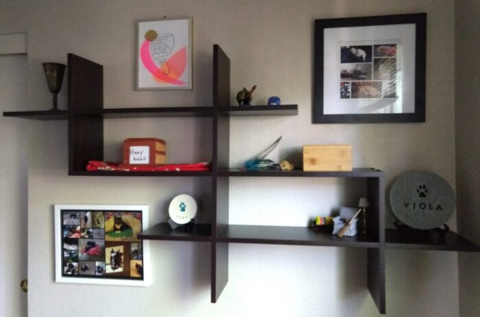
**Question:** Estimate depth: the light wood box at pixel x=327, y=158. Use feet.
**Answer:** about 4.3 feet

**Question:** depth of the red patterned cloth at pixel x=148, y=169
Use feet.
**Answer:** about 4.6 feet

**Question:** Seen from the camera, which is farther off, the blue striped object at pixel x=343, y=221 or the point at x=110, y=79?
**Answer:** the point at x=110, y=79

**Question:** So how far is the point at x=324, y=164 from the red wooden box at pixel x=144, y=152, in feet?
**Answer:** about 2.2 feet

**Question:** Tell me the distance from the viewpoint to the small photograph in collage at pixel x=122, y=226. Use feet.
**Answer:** about 5.1 feet

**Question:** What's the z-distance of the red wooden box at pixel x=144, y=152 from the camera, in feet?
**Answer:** about 4.7 feet

